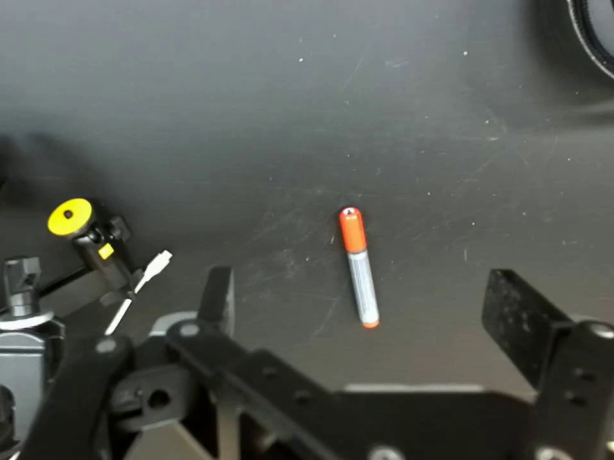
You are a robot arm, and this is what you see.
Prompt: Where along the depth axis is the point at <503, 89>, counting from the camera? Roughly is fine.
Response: Approximately 0.37 m

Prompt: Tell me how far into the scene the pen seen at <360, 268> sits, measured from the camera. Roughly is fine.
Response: Approximately 0.42 m

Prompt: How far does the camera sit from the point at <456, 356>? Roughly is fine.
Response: Approximately 0.52 m

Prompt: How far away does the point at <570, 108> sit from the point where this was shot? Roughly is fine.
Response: Approximately 0.39 m

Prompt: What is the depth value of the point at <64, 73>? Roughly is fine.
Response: Approximately 0.32 m

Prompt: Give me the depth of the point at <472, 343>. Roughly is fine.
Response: Approximately 0.51 m

